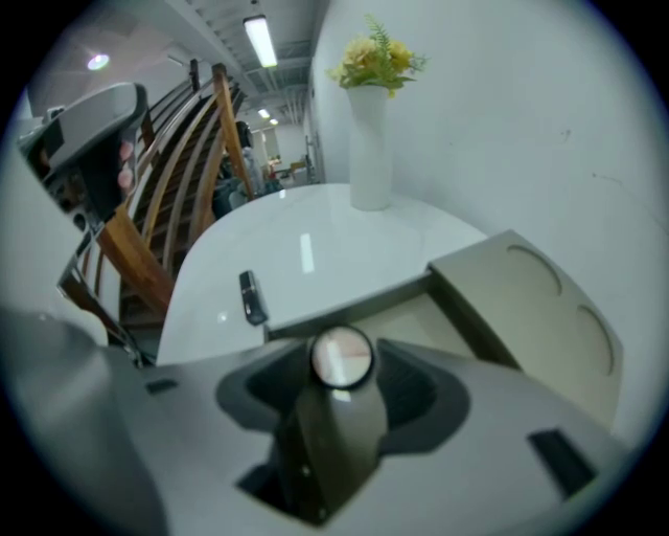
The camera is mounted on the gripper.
What is the distance between the point at (281, 162) and the table located at (315, 246), measured point to point (cm)? Roughly is fine. Not visible? Then just say "skip".
519 cm
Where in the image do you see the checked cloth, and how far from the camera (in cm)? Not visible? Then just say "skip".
skip
Depth to the point at (296, 128), please. Use cm. Roughly is fine.
369 cm
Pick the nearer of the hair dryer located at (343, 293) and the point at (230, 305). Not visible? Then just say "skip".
skip
